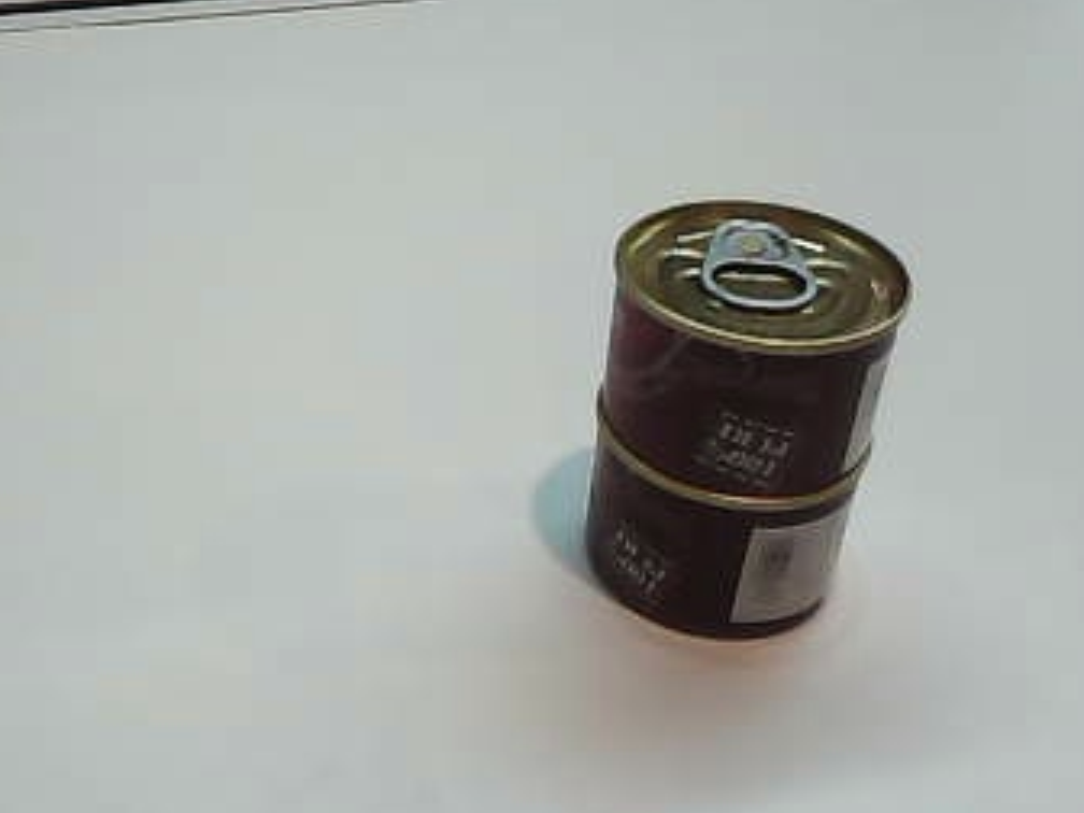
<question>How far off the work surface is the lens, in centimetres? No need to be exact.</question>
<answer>22 centimeters</answer>
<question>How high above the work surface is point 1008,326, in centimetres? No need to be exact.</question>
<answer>0 centimeters</answer>
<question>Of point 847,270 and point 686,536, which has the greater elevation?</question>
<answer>point 847,270</answer>
